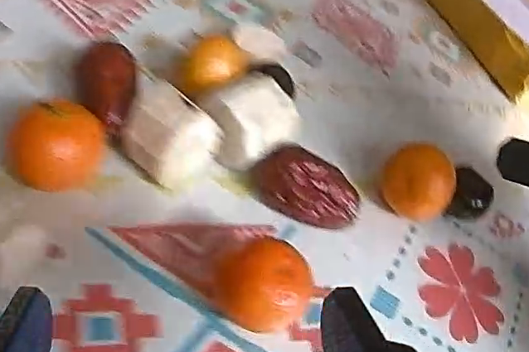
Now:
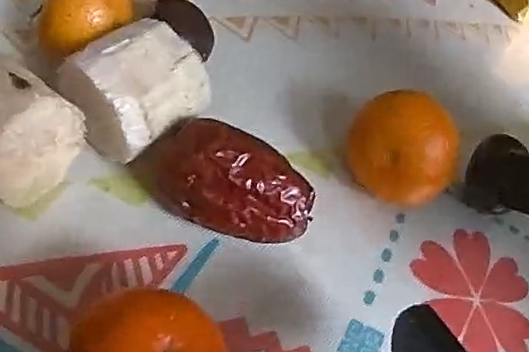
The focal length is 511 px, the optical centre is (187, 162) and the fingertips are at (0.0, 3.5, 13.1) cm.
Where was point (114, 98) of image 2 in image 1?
[245, 124]
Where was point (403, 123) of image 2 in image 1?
[419, 164]
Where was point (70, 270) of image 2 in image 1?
[200, 232]
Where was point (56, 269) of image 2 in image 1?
[191, 231]
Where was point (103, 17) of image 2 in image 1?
[228, 69]
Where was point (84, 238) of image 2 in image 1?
[209, 213]
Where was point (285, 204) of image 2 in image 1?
[344, 204]
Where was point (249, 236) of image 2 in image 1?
[317, 223]
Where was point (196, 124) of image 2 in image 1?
[293, 148]
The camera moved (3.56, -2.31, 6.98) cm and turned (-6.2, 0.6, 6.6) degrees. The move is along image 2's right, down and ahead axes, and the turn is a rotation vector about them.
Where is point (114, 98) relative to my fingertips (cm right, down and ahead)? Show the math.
In image 1: (245, 124)
Lens distortion: small
Corrected for the turn = (245, 124) rotated by (6.2, -0.6, -6.6) degrees = (232, 62)
Disparity in x = 232 - 114 = 118 px
Pixels from centre = 232 - 187 = 45 px
Depth = (focal length * move right - pixels from centre * move ahead) / disparity = (511 * 3.56 - 45 * 6.98) / 118 = (1819.16 - 314.1) / 118 = 1505.06 / 118 = 12.8 cm
Right of the camera = (x - centre x) * depth / focal length = (114 - 187) * 12.8 / 511 = -1.8 cm
Down from the camera = (y - centre y) * depth / focal length = (98 - 162) * 12.8 / 511 = -1.6 cm
Offset = (right, down, depth) - fingertips = (-1.8, -1.6, 12.8) - (0.0, 3.5, 13.1) = (-1.8, -5.1, -0.3) cm
Between the fingers? no
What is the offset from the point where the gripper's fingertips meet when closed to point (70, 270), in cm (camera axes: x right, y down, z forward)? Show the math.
In image 1: (200, 232)
Lens distortion: small
Corrected for the turn = (200, 232) rotated by (6.2, -0.6, -6.6) degrees = (199, 175)
Disparity in x = 199 - 70 = 129 px
Pixels from centre = 199 - 187 = 12 px
Depth = (focal length * move right - pixels from centre * move ahead) / disparity = (511 * 3.56 - 12 * 6.98) / 129 = (1819.16 - 83.76) / 129 = 1735.4 / 129 = 13.5 cm
Right of the camera = (x - centre x) * depth / focal length = (70 - 187) * 13.5 / 511 = -3.1 cm
Down from the camera = (y - centre y) * depth / focal length = (270 - 162) * 13.5 / 511 = 2.9 cm
Offset = (right, down, depth) - fingertips = (-3.1, 2.9, 13.5) - (0.0, 3.5, 13.1) = (-3.1, -0.6, 0.4) cm
Between the fingers? maybe
